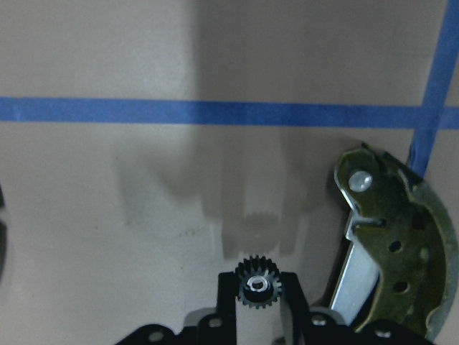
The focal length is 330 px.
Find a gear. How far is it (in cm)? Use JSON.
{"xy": [260, 285], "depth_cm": 15.2}
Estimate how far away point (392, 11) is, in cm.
12.5
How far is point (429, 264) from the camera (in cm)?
15.2
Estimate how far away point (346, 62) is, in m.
0.13
